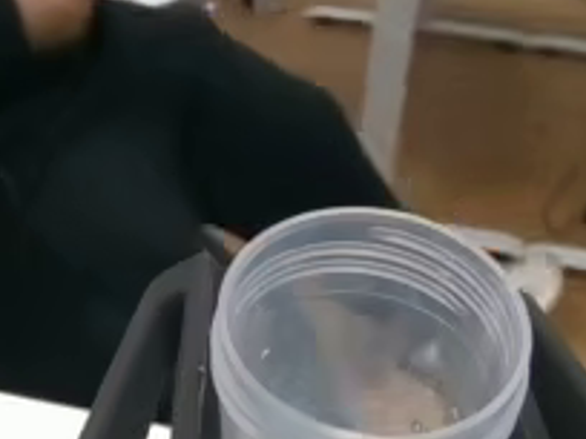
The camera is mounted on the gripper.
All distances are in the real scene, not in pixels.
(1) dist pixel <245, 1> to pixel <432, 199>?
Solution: 40.9 in.
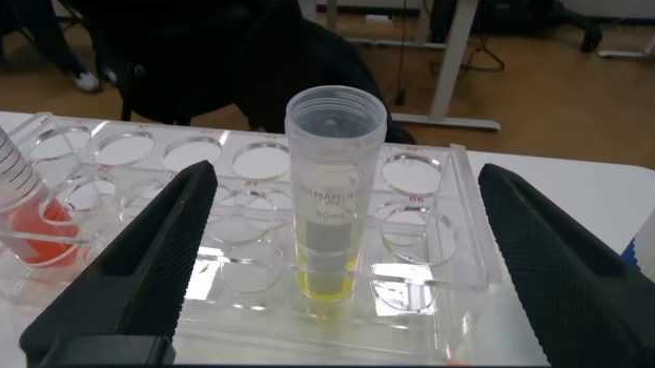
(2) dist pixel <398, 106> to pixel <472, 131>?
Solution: 14.9 in.
